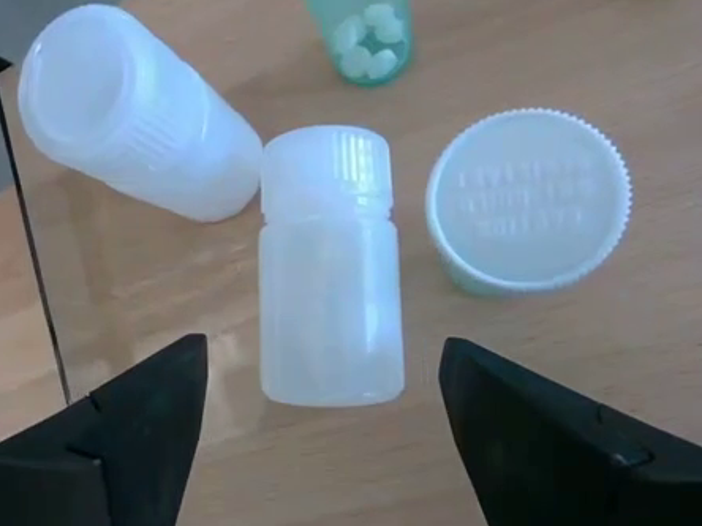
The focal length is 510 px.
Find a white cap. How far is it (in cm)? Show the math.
Pixel: (530, 180)
Edges: (528, 109), (528, 291)
Size in the image = 291 − 109 = 182 px
Physical size ≈ 2.6 cm
Distance from the camera = focal length × physical size ÷ size in the image = 510 × 2.6 ÷ 182 = 7.3 cm
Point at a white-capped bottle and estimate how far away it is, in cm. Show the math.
Pixel: (332, 356)
Edges: (324, 126), (333, 404)
Size in the image = √((333 − 324)² + (404 − 126)²) = 278 px
Physical size ≈ 6.0 cm
Distance from the camera = focal length × physical size ÷ size in the image = 510 × 6.0 ÷ 278 = 11.0 cm
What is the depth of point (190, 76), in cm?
10.9
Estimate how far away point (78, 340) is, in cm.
16.4
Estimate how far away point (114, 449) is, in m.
0.06
